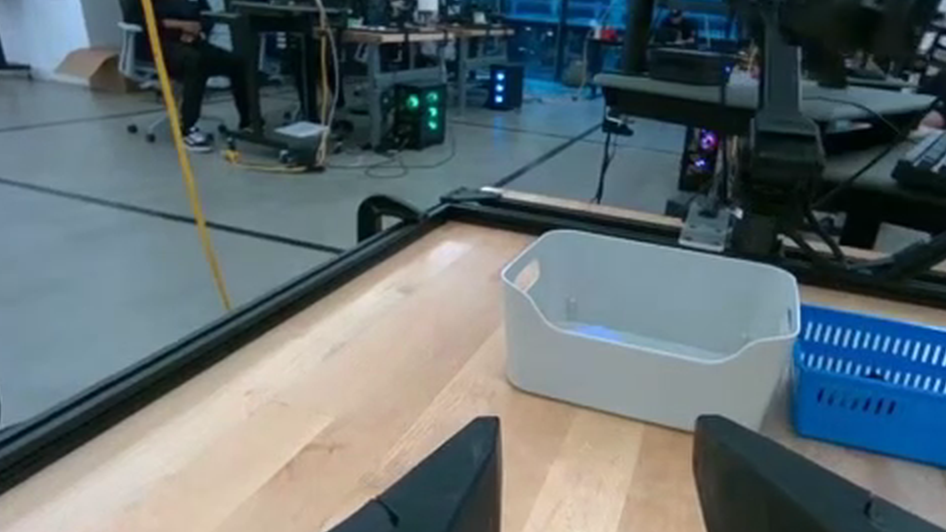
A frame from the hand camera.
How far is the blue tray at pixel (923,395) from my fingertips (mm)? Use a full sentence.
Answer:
The blue tray sits 354 mm from the gripper's fingertips.
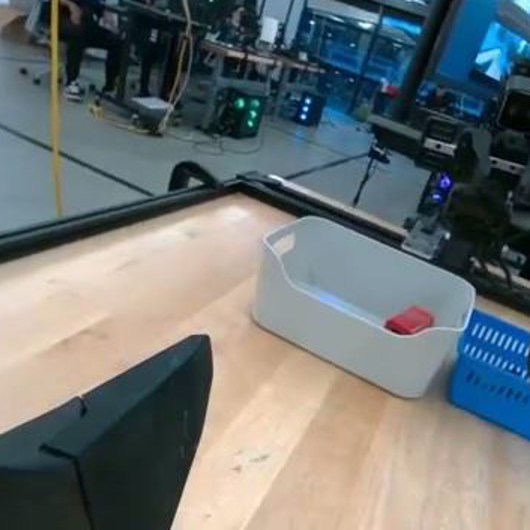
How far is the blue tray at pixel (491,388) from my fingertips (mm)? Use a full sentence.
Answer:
The blue tray sits 344 mm from the gripper's fingertips.
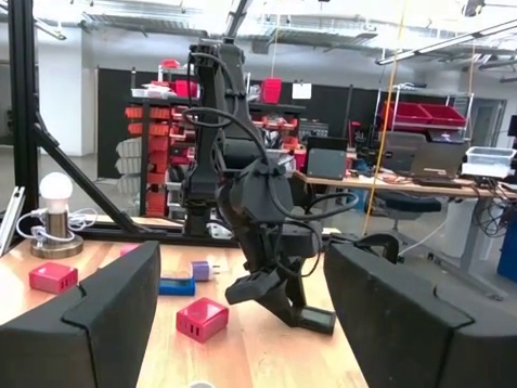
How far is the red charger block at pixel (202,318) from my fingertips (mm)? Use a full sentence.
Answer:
The red charger block at pixel (202,318) sits 360 mm from the gripper's fingertips.
